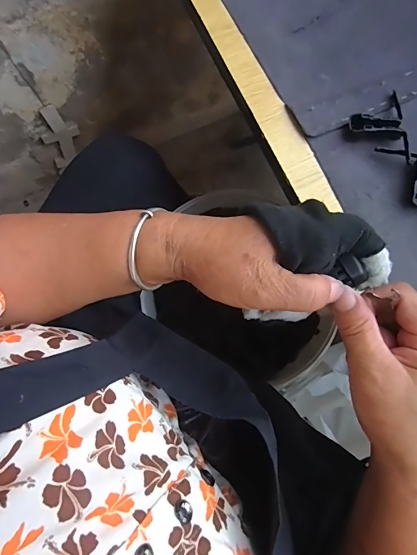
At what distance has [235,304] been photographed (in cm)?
21.7

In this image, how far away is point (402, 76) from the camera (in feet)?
1.092

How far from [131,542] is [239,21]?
1.398ft

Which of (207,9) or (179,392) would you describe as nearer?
(179,392)

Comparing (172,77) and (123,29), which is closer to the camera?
(123,29)

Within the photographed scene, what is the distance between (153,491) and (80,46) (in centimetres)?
61.2

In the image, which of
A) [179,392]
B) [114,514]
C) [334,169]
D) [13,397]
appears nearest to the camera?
[13,397]

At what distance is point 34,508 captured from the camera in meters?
0.161

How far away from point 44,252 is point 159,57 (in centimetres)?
52.9

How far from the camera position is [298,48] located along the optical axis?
13.43 inches

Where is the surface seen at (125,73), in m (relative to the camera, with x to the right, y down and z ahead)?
(-0.147, -0.361, 0.624)

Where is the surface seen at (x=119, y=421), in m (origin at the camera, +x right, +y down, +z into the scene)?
(-0.053, 0.086, 0.228)

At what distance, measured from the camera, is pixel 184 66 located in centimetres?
66.7

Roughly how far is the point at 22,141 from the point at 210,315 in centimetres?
49.9

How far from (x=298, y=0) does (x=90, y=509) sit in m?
0.452

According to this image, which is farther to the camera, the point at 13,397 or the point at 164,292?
the point at 164,292

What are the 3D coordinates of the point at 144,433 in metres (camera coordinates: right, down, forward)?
(-0.040, 0.099, 0.241)

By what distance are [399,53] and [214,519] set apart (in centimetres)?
42.4

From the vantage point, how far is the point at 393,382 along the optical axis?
8.05 inches

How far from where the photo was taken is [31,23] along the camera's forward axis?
48.9 centimetres

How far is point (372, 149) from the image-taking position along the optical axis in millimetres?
319

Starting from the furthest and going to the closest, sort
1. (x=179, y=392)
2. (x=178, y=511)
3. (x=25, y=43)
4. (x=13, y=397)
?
(x=25, y=43) > (x=179, y=392) > (x=178, y=511) > (x=13, y=397)

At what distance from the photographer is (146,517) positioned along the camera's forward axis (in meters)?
0.213
